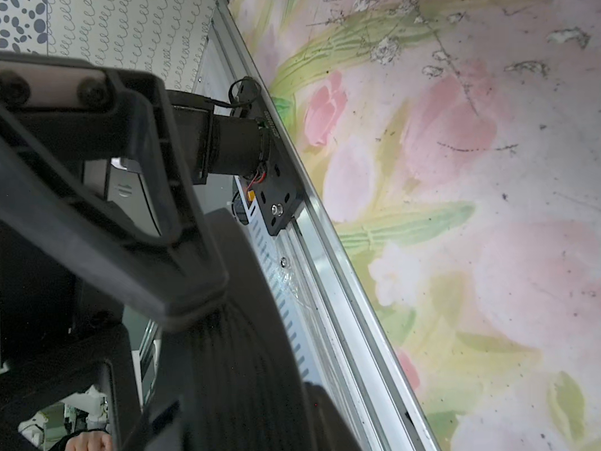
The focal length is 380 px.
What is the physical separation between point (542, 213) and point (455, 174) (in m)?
0.050

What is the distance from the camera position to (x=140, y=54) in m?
0.603

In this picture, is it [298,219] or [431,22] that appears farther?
[298,219]

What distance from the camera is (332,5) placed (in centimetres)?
33.8

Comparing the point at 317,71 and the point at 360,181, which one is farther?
the point at 317,71

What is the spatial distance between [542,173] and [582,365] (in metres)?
0.081

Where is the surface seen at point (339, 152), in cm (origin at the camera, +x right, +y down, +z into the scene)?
(3.1, -6.0, 33.3)

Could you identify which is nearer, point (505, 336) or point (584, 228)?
point (584, 228)

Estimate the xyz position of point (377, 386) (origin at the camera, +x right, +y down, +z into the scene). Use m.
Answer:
(0.052, 0.108, 0.300)

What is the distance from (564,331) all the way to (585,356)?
11mm

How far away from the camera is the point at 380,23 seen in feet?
0.951

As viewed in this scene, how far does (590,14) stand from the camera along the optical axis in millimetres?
187

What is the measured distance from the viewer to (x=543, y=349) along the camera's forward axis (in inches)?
8.20

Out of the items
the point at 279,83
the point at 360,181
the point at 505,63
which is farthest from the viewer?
the point at 279,83

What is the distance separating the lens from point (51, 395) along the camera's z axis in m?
0.128

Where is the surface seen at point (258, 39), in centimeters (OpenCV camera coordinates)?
(-5.5, -22.1, 46.2)

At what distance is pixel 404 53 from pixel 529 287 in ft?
0.515

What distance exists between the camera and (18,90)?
81mm

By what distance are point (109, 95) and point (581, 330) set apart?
215 millimetres

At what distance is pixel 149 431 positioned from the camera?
0.067 metres

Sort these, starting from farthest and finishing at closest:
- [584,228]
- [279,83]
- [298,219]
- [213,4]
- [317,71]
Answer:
[213,4]
[279,83]
[298,219]
[317,71]
[584,228]

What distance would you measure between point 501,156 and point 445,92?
0.053 m

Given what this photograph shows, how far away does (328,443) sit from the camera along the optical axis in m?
0.078
